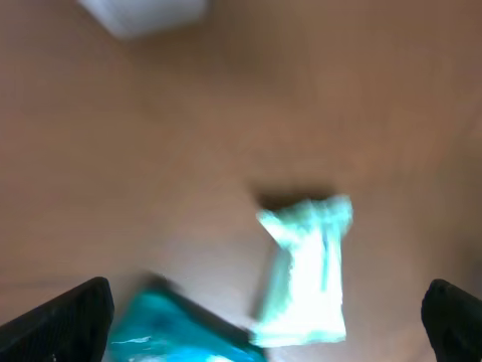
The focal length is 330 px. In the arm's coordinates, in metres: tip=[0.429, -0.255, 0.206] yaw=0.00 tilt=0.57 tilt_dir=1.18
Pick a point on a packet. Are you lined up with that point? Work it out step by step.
Packet: at (308, 266)
Spot straight below the gripper: (209, 233)
Gap right in the picture ≈ 0.079 m
Gap up in the picture ≈ -0.025 m
Picture right, in the arm's axes = (cos(yaw), sin(yaw)) = (cos(0.00), sin(0.00)) = (1.000, 0.000)
Picture up, in the arm's axes = (-sin(yaw), cos(yaw)) = (0.000, 1.000)
Move = gap right × picture right + gap up × picture up = 0.079 × (1.000, 0.000) + (-0.025) × (0.000, 1.000) = (0.079, -0.025) m
Target = tip + move = (0.429, -0.255) + (0.079, -0.025) = (0.508, -0.280) m
Length of the move = √(0.079² + (-0.025)²) = 0.083 m
Lined up (within 0.02 m)? 0.083 ≥ 0.02, so no
